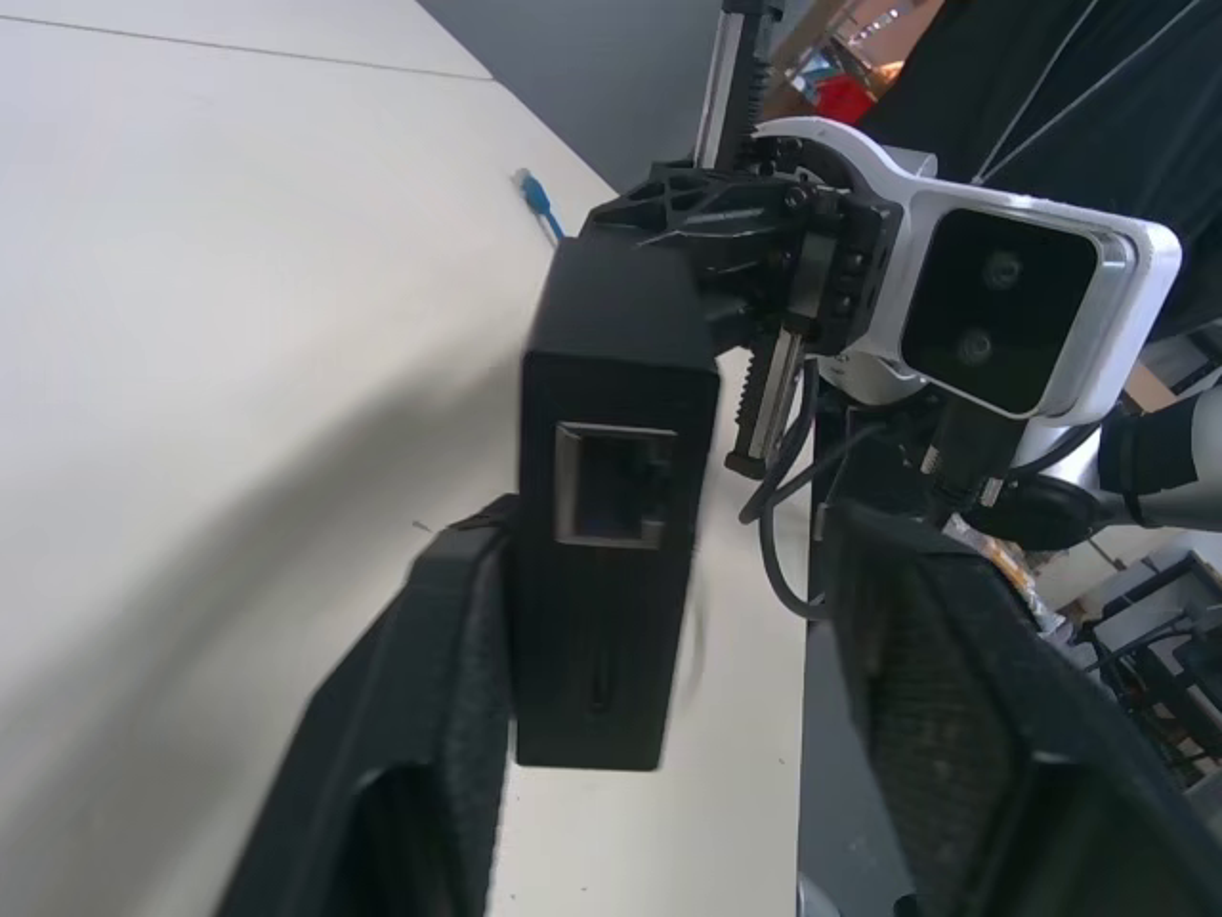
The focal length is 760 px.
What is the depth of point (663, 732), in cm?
9.2
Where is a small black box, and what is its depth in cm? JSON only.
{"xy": [621, 381], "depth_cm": 7.6}
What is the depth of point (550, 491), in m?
0.077
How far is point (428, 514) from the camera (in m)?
0.228
